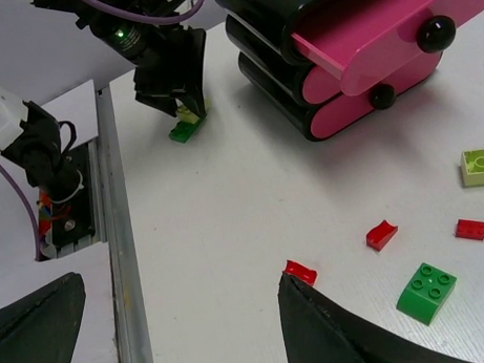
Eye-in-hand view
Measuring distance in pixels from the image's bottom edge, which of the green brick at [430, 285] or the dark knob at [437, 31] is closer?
the green brick

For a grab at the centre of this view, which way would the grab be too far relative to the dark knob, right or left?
left

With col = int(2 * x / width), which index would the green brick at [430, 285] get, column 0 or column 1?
column 1

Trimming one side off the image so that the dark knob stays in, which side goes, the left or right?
left

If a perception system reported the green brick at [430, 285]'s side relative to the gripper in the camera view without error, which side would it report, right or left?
right

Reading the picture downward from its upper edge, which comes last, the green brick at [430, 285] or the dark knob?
the green brick

